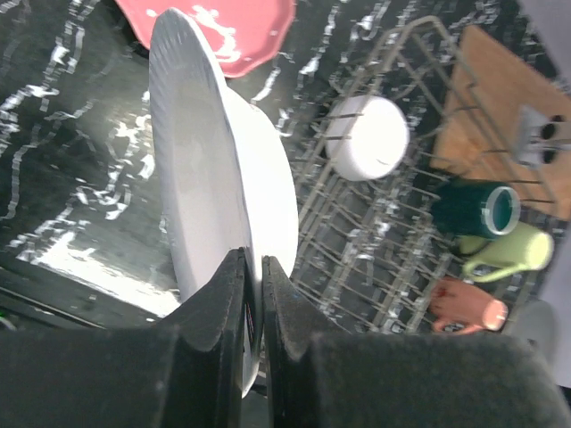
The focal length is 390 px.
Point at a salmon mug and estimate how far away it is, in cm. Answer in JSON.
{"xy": [468, 306], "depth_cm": 57.2}
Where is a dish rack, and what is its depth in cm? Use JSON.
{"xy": [388, 232], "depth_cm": 57.0}
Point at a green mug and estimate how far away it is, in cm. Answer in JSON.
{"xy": [513, 251], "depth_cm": 57.0}
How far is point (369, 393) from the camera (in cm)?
3.0
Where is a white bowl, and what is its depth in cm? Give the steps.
Location: (368, 136)
Edges: (362, 96), (371, 179)
Size in pixels = √((371 − 362)² + (179 − 96)²) = 83 px
True size ≈ 10.0 cm
Distance from the camera = focal length × true size / size in pixels = 390 × 10.0 / 83 = 47.0 cm
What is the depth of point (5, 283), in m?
0.355
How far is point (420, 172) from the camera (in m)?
0.582
